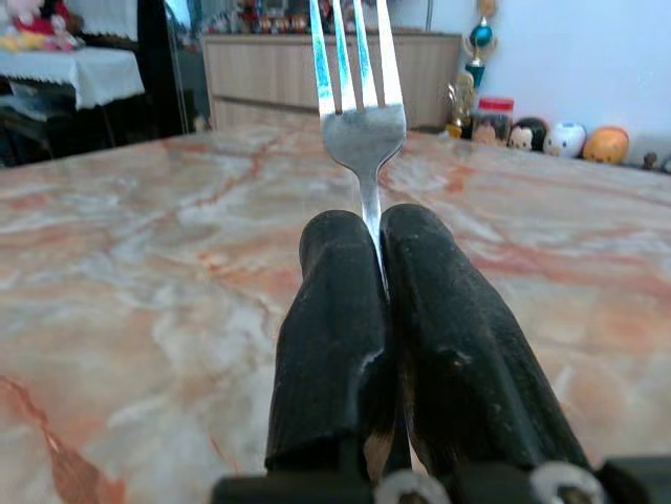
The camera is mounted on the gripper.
depth of point (190,211) (millimeters): 454
more remote of point (88,198) and point (257,61): point (257,61)
point (538,215) compared to point (118,311), nearer: point (118,311)
